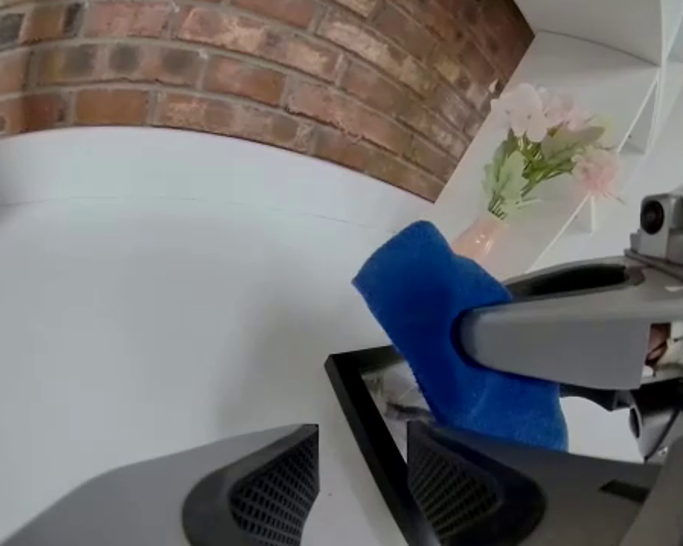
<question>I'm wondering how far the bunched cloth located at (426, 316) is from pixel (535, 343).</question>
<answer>0.043 meters</answer>
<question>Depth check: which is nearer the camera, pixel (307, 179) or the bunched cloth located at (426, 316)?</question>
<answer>the bunched cloth located at (426, 316)</answer>
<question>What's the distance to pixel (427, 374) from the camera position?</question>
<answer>0.087 meters</answer>
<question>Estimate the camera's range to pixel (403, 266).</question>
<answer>0.091 meters</answer>
